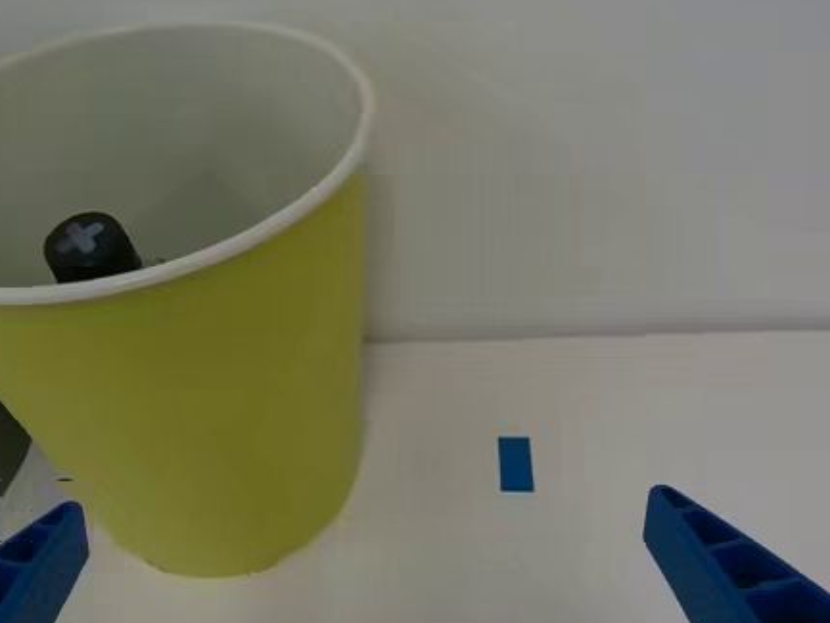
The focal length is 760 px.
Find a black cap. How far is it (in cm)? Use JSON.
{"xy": [87, 246], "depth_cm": 28.1}
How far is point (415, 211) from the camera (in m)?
0.450
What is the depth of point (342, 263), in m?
0.299
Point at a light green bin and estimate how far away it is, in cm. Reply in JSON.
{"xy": [198, 355], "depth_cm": 26.6}
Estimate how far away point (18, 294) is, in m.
0.227
